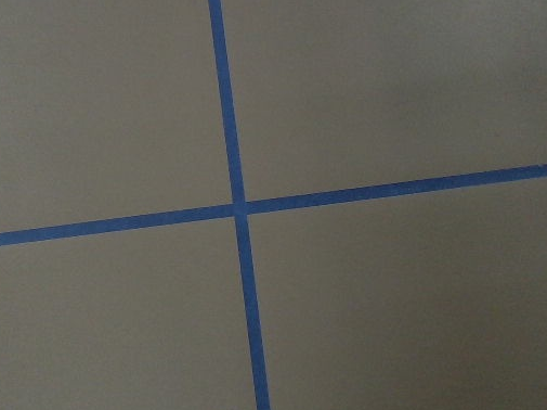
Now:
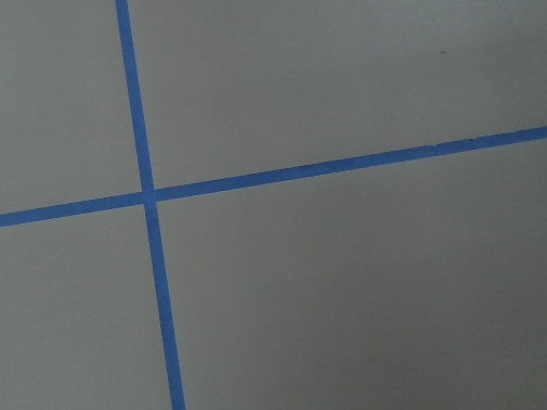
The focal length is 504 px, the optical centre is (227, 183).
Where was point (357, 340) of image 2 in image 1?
[455, 367]
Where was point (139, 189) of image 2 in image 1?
[229, 201]
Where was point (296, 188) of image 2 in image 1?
[392, 205]
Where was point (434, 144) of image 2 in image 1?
[540, 164]
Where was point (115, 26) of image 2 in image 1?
[208, 33]
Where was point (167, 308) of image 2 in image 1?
[256, 325]
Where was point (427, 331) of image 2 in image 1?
[529, 361]
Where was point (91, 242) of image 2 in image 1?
[180, 253]
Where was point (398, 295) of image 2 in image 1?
[498, 322]
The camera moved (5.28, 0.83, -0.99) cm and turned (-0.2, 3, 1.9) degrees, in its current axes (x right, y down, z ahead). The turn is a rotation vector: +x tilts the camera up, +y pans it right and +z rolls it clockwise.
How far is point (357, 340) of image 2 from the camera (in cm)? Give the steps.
Same point in image 1: (455, 367)
Lens distortion: small
Without the rotation = (455, 367) rotated by (0.2, -3, -1.9) degrees = (429, 354)
Parallax in x = 429 - 357 = 72 px
Pixels from centre = 429 - 227 = 202 px
Depth = (focal length * move right - pixels from centre * move ahead) / parallax = (504 * 5.28 - 202 * (-0.99)) / 72 = (2661.12 - (-199.98)) / 72 = 2861.1 / 72 = 39.7 cm
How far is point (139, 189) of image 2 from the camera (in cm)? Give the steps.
Same point in image 1: (229, 201)
Lens distortion: small
Without the rotation = (229, 201) rotated by (0.2, -3, -1.9) degrees = (203, 200)
Parallax in x = 203 - 139 = 64 px
Pixels from centre = 203 - 227 = -24 px
Depth = (focal length * move right - pixels from centre * move ahead) / parallax = (504 * 5.28 - (-24) * (-0.99)) / 64 = (2661.12 - 23.76) / 64 = 2637.36 / 64 = 41.2 cm
